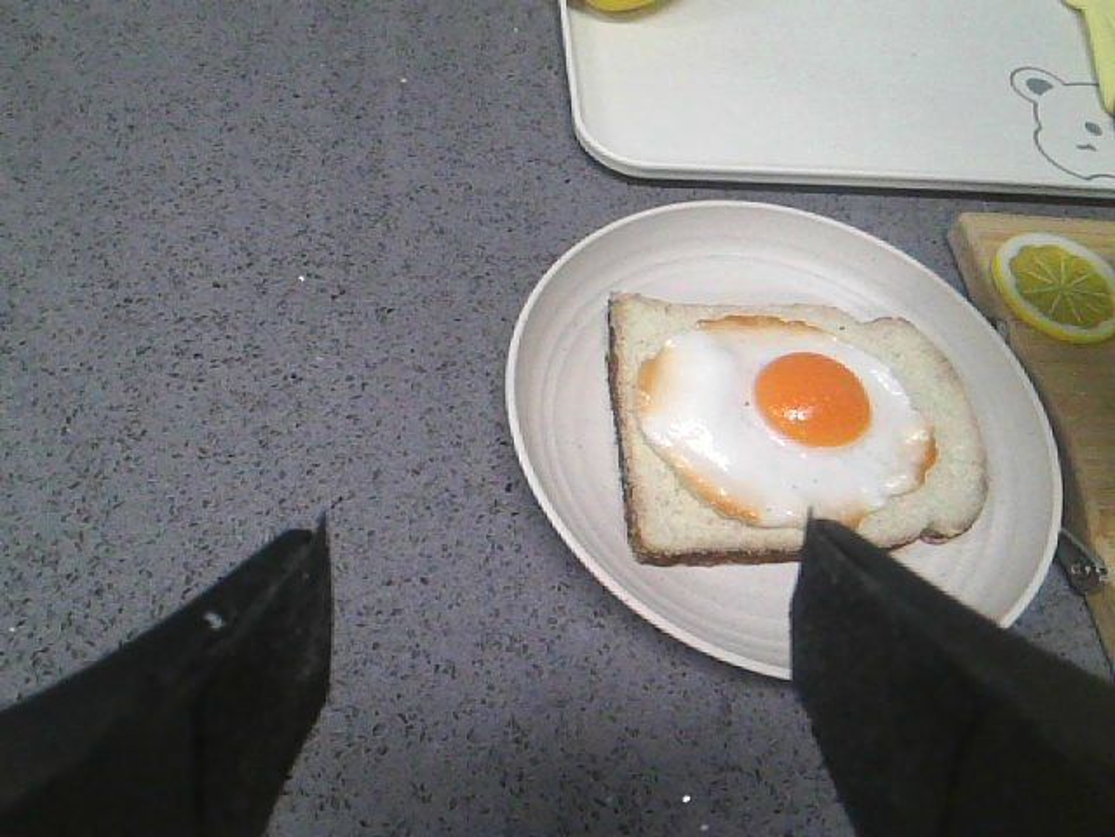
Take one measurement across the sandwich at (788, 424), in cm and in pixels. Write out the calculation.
Actual size ~ 13.5 cm
Endpoints: (615, 430), (976, 419)
Size in the image = sqrt((976 - 615)**2 + (430 - 419)**2) = 361 px
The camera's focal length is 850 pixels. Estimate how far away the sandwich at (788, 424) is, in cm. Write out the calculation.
Distance = focal length * actual size / size in the image = 850 * 13.5 / 361 = 31.8 cm
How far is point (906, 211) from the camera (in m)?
0.410
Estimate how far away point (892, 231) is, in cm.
40.1
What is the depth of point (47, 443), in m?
0.289
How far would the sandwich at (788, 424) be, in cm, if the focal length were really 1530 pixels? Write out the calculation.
Distance = focal length * actual size / size in the image = 1530 * 13.5 / 361 = 57.2 cm
